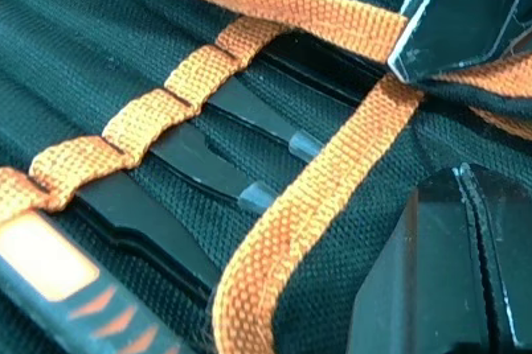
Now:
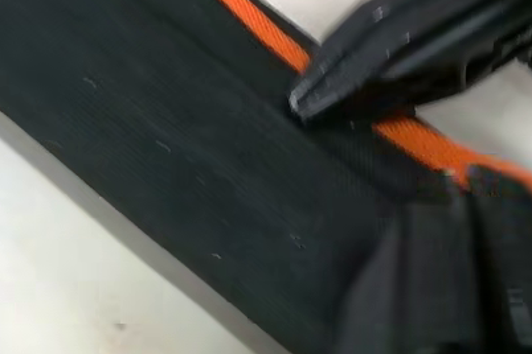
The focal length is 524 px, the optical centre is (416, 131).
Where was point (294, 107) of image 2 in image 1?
moved
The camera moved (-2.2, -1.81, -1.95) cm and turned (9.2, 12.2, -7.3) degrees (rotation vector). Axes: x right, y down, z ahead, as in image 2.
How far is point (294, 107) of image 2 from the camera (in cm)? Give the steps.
Same point in image 1: it moved, so can't triangulate
Estimated depth ≈ 12.5 cm
